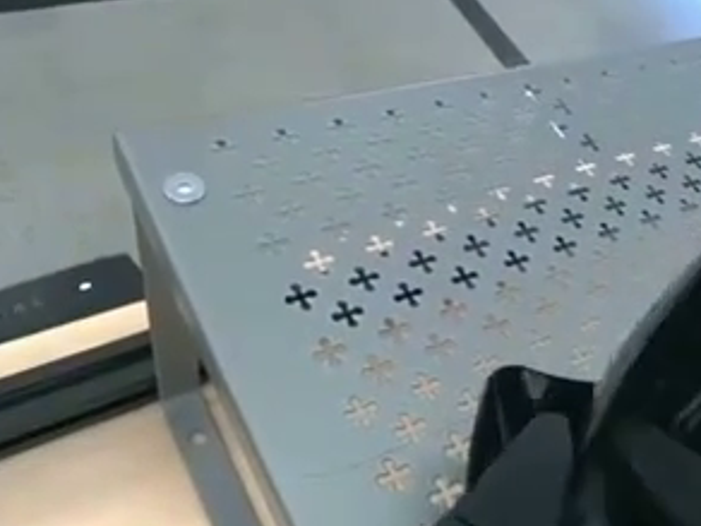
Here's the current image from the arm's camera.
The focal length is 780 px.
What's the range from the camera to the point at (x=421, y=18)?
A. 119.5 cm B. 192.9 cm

B

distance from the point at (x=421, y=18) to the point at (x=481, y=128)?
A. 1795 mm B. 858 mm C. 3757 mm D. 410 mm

A

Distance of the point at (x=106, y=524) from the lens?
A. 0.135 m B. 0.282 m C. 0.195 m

B

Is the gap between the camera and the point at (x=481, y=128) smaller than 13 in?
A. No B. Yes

B

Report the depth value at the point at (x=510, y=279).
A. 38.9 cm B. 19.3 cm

B

